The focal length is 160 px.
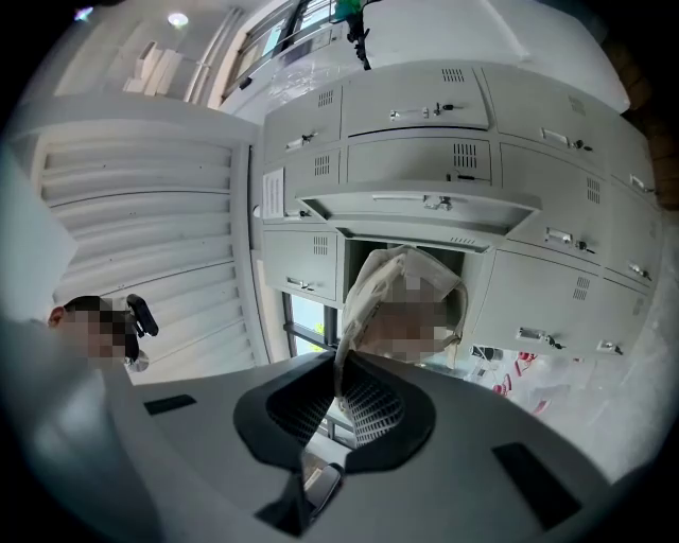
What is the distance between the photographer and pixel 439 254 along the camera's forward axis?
69.4 centimetres

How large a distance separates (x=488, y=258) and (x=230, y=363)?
246.5cm

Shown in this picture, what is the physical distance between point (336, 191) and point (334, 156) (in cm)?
32.5

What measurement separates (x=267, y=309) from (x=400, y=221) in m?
1.77

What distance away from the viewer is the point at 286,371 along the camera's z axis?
0.245ft

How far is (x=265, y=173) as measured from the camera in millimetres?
631

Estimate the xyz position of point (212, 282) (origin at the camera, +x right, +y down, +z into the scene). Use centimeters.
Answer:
(-131.4, 10.5, 138.6)

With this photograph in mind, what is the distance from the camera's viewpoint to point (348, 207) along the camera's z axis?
0.33m

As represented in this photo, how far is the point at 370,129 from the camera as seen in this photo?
15.33 inches

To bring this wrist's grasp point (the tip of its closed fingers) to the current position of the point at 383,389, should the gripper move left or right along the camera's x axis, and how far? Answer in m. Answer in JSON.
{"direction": "right", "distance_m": 0.028}

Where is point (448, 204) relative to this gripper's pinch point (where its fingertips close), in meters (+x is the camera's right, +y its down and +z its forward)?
(0.165, -0.154, 0.094)

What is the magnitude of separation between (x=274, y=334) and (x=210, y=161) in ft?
6.63

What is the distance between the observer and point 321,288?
61.9 cm

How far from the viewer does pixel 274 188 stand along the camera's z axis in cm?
62.2

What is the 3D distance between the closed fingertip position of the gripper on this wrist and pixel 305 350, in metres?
2.19

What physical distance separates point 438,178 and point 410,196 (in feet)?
0.72

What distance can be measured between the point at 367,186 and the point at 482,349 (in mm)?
1267

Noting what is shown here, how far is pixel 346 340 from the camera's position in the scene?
0.339 ft

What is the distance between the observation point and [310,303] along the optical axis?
1.76m

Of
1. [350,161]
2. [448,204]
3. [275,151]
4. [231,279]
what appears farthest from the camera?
[231,279]

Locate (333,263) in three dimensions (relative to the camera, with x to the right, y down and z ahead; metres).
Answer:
(-0.026, -0.031, 0.565)

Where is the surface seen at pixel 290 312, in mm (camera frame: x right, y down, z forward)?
(-642, 504, 1940)

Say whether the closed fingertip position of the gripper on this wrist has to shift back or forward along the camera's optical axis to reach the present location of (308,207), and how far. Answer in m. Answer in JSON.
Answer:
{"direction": "forward", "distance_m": 0.228}

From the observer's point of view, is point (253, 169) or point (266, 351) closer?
point (253, 169)

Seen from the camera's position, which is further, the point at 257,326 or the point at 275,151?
the point at 257,326

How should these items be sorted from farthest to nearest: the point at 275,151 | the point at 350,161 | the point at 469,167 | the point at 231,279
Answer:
the point at 231,279, the point at 275,151, the point at 350,161, the point at 469,167

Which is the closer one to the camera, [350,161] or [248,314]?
[350,161]
